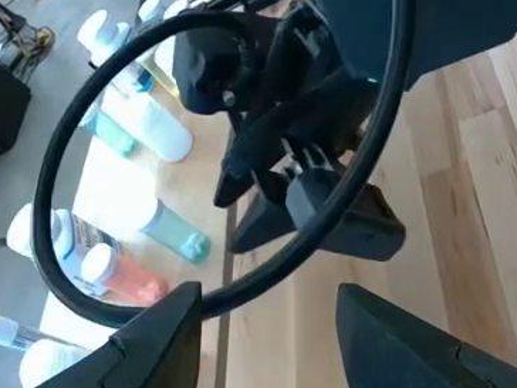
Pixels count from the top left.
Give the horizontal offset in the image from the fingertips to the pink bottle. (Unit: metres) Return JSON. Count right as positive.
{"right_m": -0.092}

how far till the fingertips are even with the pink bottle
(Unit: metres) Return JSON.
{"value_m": 0.174}

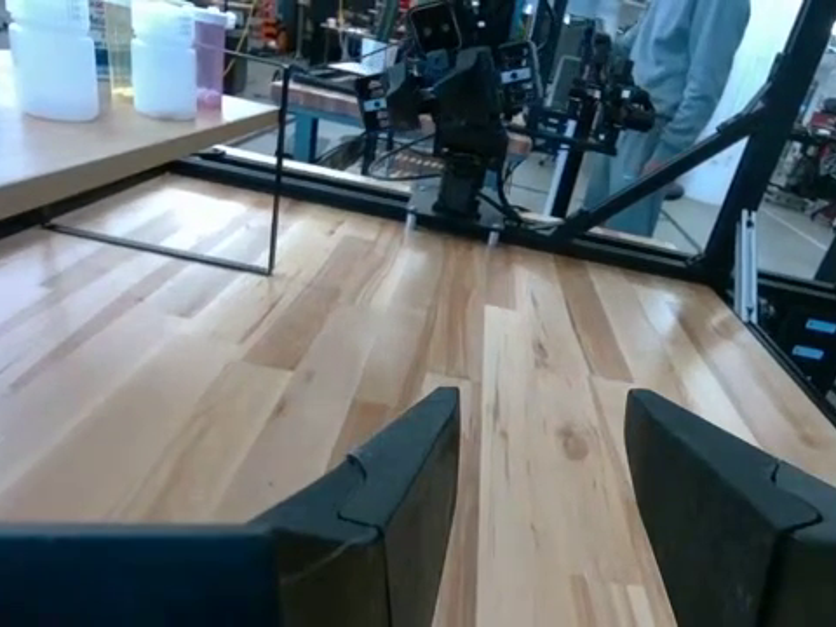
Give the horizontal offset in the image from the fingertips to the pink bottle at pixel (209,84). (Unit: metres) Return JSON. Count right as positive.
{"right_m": -0.214}

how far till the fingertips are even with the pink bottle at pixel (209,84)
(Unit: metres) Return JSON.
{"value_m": 0.323}

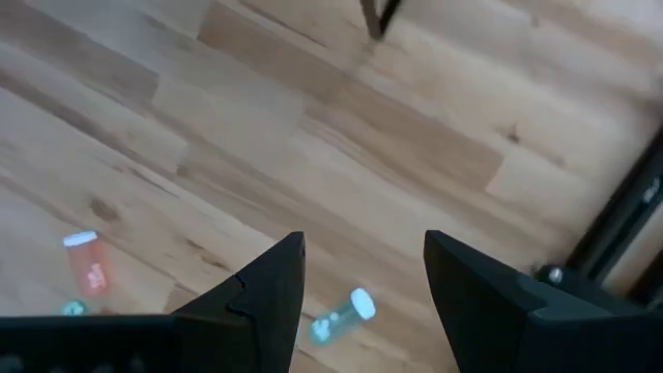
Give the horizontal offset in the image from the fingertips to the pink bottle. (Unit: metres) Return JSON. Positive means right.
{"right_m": -0.279}

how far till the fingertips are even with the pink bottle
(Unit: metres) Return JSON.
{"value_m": 0.210}

